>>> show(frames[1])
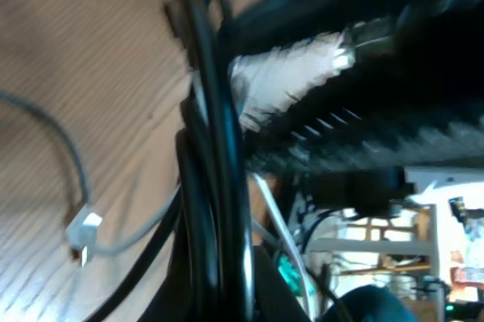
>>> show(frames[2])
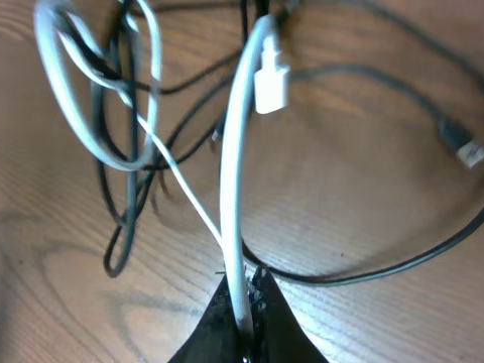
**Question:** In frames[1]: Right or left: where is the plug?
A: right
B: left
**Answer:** B

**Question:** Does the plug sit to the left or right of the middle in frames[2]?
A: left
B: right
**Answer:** B

